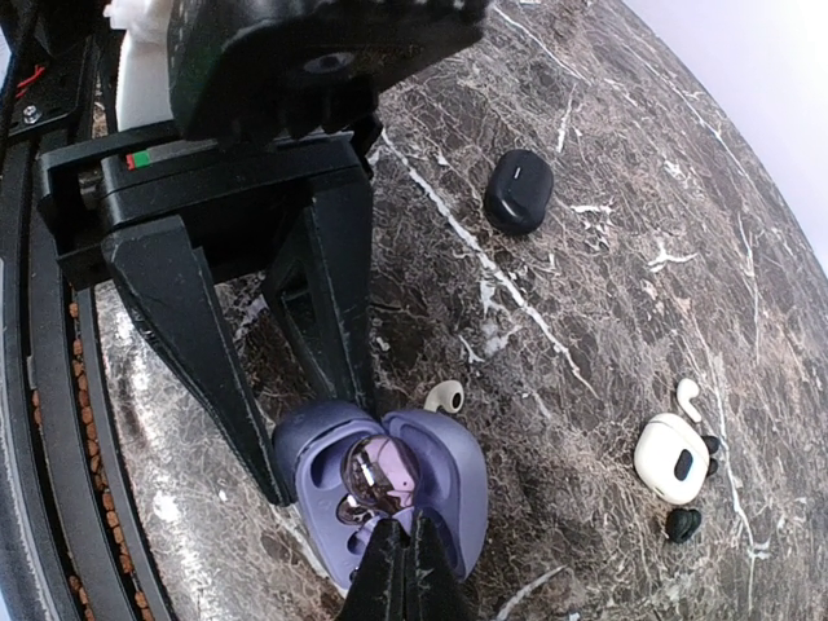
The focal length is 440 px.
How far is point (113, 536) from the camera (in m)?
0.155
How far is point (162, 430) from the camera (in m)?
0.176
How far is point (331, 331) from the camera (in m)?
0.115
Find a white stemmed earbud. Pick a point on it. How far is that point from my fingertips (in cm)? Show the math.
Where the fingertips would meet: at (403, 536), depth ~ 9.4 cm
White stemmed earbud: at (446, 395), depth ~ 20.1 cm
Forward = object depth - fingertip depth = 20.1 - 9.4 = 10.7 cm
Right of the fingertips ~ 2.0 cm
Down from the fingertips ~ -1.4 cm
Total distance = sqrt(forward**2 + right**2 + down**2) = sqrt(10.7**2 + 2.0**2 + (-1.4)**2) = 11.0 cm
